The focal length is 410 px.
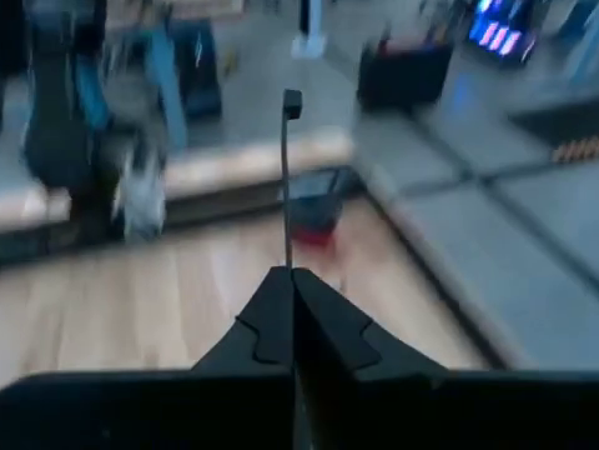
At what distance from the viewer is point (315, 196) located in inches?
19.10

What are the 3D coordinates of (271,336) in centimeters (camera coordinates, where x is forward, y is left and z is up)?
(6.8, 0.5, -1.9)

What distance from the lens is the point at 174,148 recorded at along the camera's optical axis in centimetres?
210.0

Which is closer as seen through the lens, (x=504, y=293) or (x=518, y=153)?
(x=504, y=293)

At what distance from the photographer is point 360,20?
153.92 inches

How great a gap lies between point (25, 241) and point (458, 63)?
331.4 centimetres

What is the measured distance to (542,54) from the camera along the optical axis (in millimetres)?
3219

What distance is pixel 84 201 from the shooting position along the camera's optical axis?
1.545 feet

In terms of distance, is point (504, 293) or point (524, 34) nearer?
point (504, 293)

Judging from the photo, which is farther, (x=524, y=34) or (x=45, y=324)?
(x=524, y=34)

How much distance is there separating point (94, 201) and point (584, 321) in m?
1.583

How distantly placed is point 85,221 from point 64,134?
12.5 centimetres

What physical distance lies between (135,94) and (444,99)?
2.104 m

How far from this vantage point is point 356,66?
310.9cm

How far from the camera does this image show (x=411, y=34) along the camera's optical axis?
242.1 cm

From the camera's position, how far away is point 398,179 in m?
2.031

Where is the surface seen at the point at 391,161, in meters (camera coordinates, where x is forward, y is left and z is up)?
(2.145, -0.467, 0.327)

